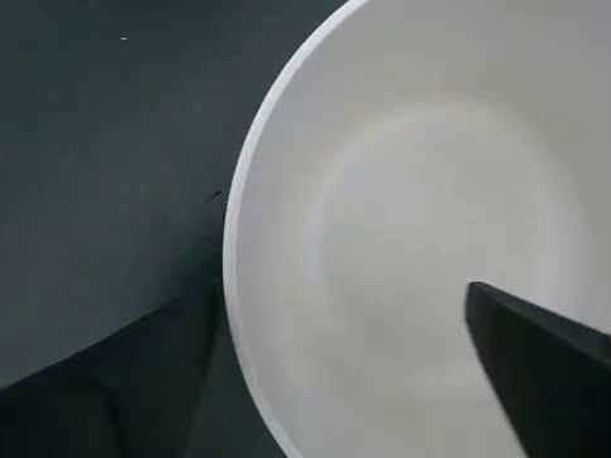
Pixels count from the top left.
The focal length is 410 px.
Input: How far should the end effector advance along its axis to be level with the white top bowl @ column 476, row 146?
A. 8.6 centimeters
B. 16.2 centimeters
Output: A.
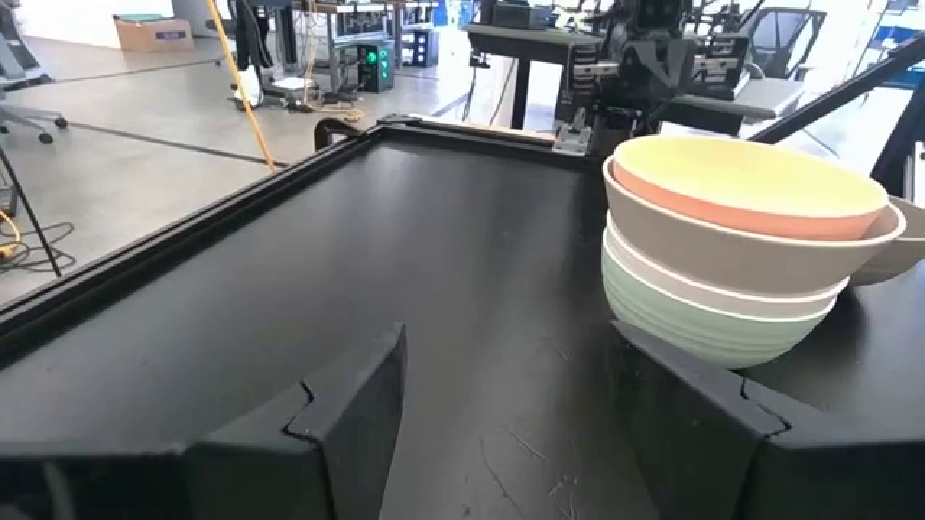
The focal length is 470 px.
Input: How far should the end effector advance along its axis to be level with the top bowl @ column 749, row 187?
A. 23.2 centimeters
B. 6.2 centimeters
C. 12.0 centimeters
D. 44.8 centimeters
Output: A.
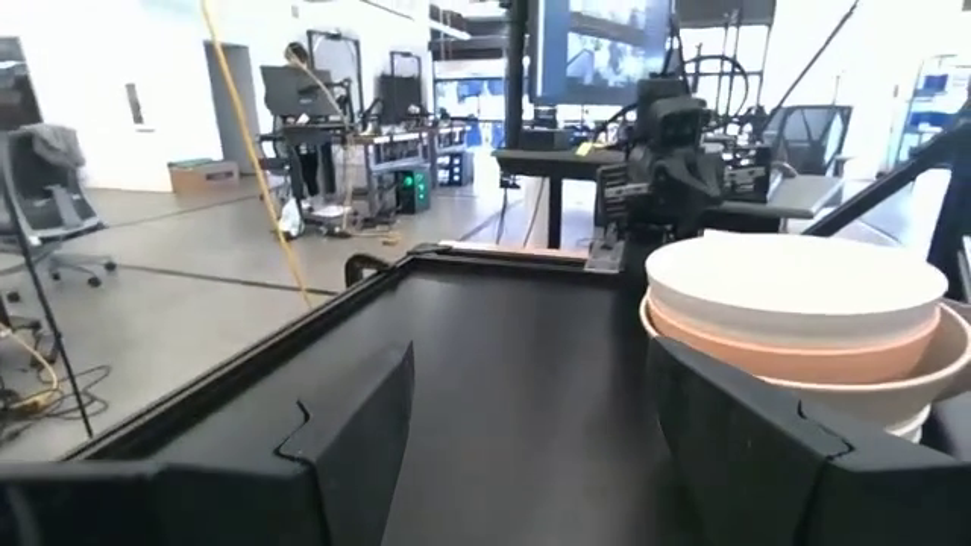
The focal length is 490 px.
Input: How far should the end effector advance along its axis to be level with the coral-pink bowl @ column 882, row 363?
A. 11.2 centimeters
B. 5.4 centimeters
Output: A.
